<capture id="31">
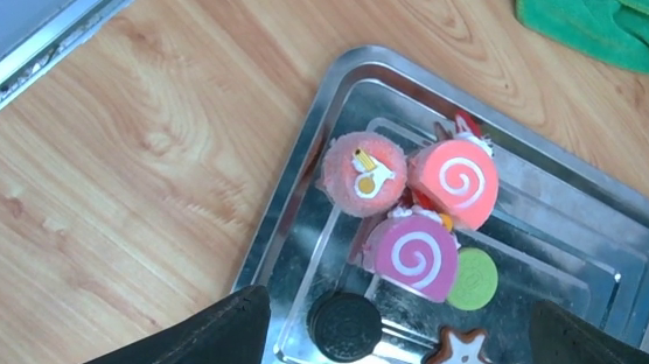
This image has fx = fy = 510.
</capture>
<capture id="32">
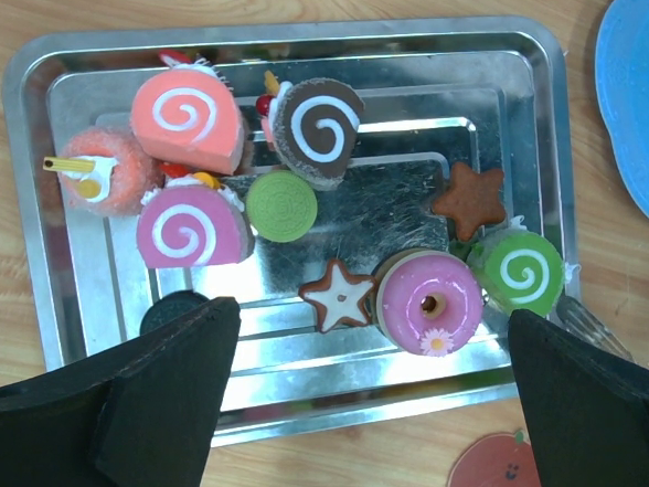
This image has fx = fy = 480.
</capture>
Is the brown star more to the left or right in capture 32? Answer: Right.
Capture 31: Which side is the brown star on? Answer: Right.
